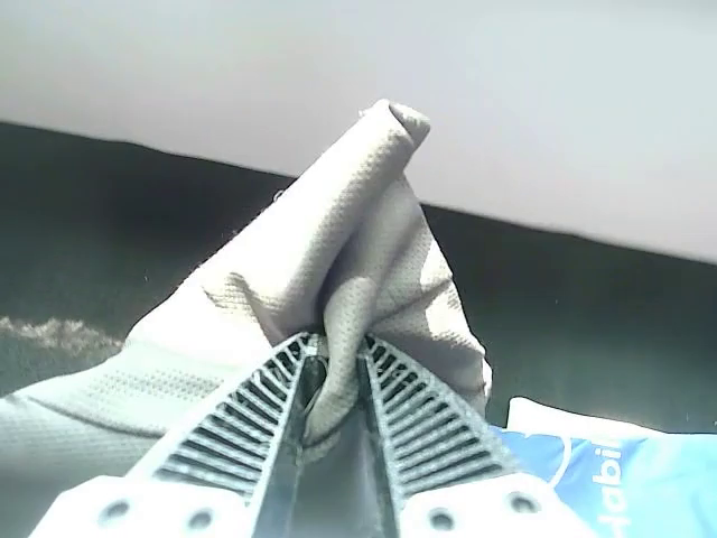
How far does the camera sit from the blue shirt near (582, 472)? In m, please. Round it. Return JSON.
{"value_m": 0.31}
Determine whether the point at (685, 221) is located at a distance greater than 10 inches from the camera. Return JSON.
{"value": true}
